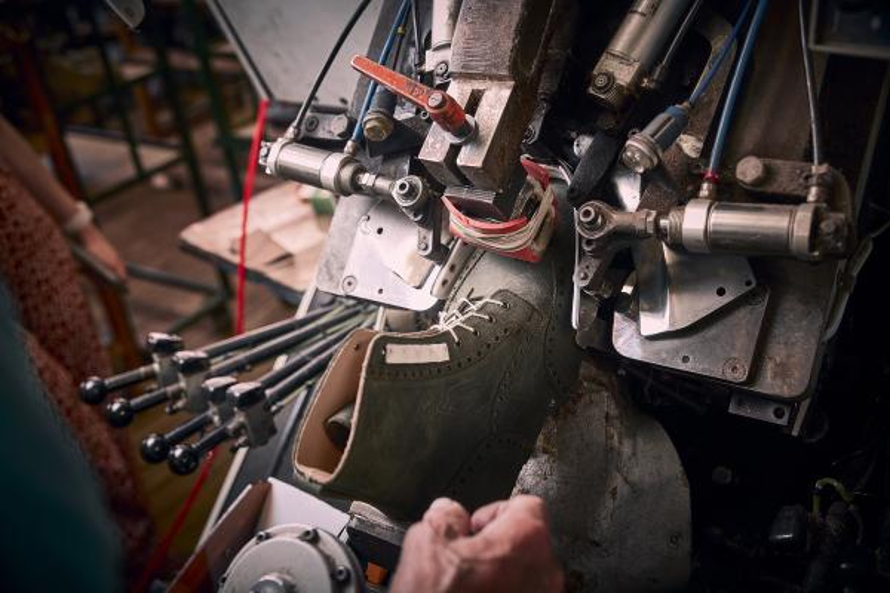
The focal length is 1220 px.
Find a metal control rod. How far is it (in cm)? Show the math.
Location: (218, 369)
Edge pixels: (106, 417), (361, 310)
Apparent span = √((361 − 106)² + (417 − 310)²) = 277 px
True span ≈ 25.2 cm
Distance from the camera = focal length × true span / apparent span = 1220 × 25.2 / 277 = 111.0 cm
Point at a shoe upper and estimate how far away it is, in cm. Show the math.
Location: (450, 393)
Edge pixels: (322, 491), (568, 292)
Apparent span = √((568 − 322)² + (491 − 292)²) = 316 px
True span ≈ 24.8 cm
Distance from the camera = focal length × true span / apparent span = 1220 × 24.8 / 316 = 95.7 cm
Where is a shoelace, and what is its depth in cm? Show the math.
Location: (465, 315)
Edge pixels: (433, 328), (502, 301)
Apparent span = √((502 − 433)² + (328 − 301)²) = 74 px
True span ≈ 6.1 cm
Distance from the camera = focal length × true span / apparent span = 1220 × 6.1 / 74 = 100.6 cm
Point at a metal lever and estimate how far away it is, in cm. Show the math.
Location: (422, 98)
Edge pixels: (355, 57), (473, 132)
Apparent span = √((473 − 355)² + (132 − 57)²) = 140 px
True span ≈ 10.7 cm
Distance from the camera = focal length × true span / apparent span = 1220 × 10.7 / 140 = 93.2 cm
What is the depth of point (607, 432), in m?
1.037
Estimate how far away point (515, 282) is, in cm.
103.5
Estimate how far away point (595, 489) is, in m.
1.029
